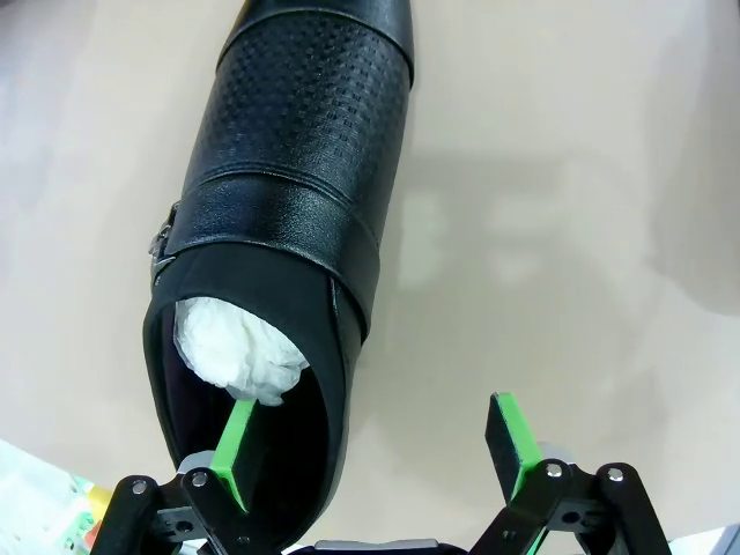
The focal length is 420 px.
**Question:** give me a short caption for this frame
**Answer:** Gripper at a black shoe stuffed with white paper

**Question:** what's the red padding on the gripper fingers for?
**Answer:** The padding on the fingers is green and black, not red, and its purpose isn't shown.

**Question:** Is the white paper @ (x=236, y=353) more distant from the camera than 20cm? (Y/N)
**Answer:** N

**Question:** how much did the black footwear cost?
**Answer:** Can't tell its price from the photo.

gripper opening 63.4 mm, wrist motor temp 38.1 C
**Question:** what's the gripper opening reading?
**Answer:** 63.4 mm

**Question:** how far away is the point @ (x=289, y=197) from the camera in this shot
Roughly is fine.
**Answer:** Somewhere near 11cm.

